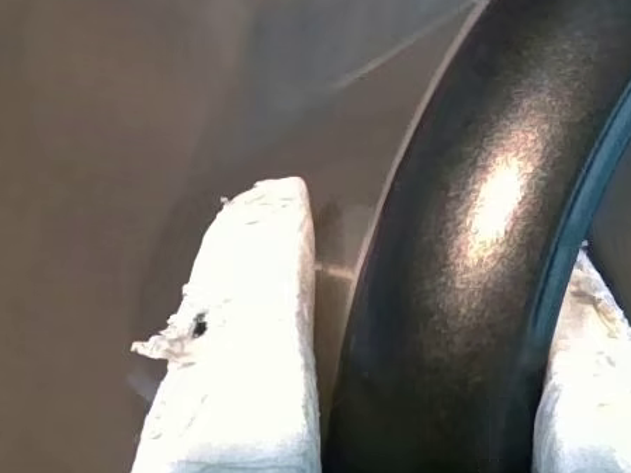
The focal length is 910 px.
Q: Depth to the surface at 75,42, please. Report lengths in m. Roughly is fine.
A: 0.52 meters.
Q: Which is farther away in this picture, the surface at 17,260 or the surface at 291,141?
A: I think the surface at 291,141.
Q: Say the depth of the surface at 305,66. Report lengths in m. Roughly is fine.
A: About 0.58 meters from the camera.
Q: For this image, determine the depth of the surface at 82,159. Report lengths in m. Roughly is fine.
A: The surface at 82,159 sits about 0.51 meters away.
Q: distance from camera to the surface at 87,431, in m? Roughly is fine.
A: Roughly 0.48 meters from the viewpoint.
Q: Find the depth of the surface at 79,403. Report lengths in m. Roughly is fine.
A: 0.48 meters.
